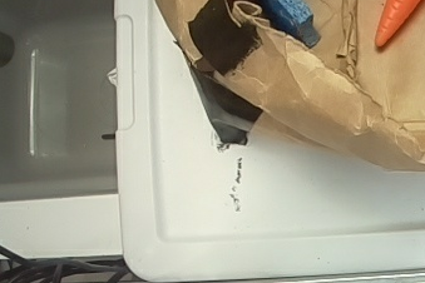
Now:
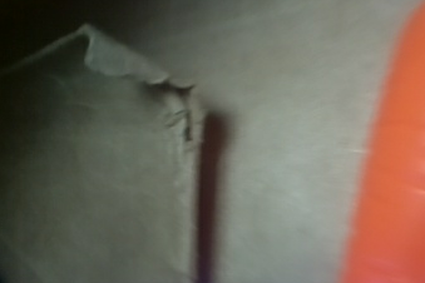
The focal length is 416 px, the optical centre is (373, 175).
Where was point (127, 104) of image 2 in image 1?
out of view
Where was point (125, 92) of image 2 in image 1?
out of view
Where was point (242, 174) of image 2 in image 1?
out of view
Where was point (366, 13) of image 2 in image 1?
out of view
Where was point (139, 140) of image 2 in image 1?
out of view
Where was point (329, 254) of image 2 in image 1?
out of view
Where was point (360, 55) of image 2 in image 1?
out of view
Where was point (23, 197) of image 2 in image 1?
out of view
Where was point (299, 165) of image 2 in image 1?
out of view
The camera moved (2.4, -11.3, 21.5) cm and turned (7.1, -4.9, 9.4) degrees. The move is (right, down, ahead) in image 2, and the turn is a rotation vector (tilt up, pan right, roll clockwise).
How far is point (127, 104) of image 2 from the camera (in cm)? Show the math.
In image 1: out of view, so can't triangulate
Depth by eye ≈ 8.3 cm
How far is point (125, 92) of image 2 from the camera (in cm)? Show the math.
In image 1: out of view, so can't triangulate
Depth by eye ≈ 8.3 cm
